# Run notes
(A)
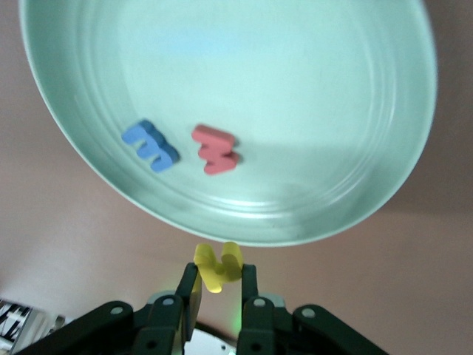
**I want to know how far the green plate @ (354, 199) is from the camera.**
~16.5 cm

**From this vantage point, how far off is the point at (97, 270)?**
~42.2 cm

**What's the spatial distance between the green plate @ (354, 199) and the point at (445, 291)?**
~15.7 cm

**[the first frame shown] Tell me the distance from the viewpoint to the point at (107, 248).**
~35.4 cm

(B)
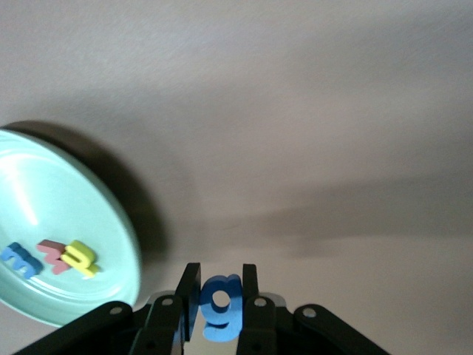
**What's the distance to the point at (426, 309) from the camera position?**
~22.0 cm

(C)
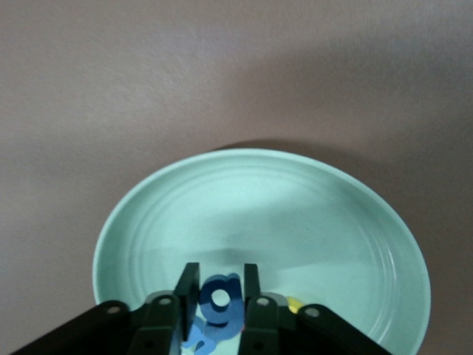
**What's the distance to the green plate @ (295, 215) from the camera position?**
~17.3 cm

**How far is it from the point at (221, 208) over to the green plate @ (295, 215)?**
~4.6 cm

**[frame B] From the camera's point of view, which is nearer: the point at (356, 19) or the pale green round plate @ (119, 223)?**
The point at (356, 19)

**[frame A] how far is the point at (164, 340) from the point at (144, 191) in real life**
~14.1 cm

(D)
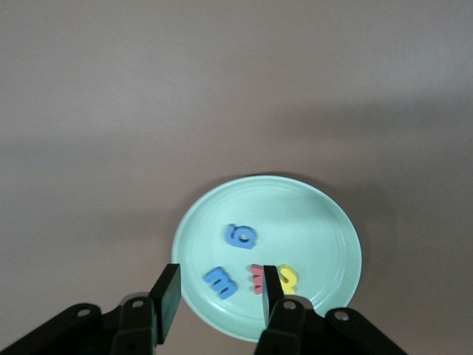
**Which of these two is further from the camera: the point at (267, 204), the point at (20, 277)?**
The point at (20, 277)

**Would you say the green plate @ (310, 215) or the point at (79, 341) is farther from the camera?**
The green plate @ (310, 215)

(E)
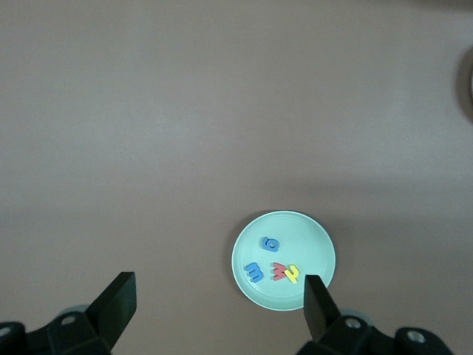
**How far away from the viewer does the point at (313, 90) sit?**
~55.1 cm

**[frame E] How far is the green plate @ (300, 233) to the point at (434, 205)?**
~27.6 cm

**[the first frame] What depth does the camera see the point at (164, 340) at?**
~9.1 cm

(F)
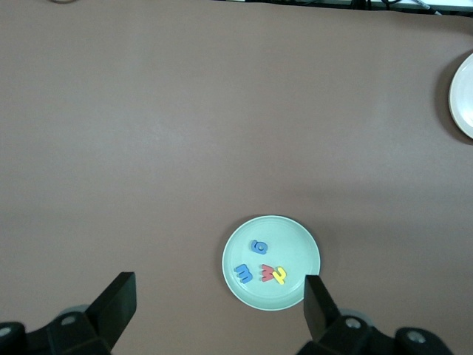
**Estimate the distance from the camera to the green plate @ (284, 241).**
~60.1 cm

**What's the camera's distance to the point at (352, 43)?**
~58.0 cm

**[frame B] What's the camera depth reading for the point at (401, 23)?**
~14.8 cm

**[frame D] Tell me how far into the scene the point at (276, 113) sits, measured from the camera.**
~29.0 cm

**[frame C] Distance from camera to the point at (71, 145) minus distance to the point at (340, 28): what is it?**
~3.6 cm

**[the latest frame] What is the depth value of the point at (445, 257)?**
~60.7 cm

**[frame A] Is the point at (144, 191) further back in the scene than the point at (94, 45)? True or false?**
True

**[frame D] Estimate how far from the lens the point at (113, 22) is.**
~27.8 cm

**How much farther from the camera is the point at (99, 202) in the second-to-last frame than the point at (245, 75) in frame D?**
28.8 cm

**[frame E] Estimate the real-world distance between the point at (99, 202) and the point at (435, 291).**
~70.7 cm

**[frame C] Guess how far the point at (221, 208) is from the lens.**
~17.8 cm

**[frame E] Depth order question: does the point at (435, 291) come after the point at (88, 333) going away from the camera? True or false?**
True

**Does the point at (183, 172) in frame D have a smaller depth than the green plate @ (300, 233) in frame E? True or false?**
True

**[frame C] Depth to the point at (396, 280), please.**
~16.7 cm

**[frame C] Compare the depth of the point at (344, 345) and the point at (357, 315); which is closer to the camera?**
The point at (344, 345)

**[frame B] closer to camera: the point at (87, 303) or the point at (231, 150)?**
The point at (231, 150)

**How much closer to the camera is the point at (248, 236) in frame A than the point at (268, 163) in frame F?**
38.3 cm

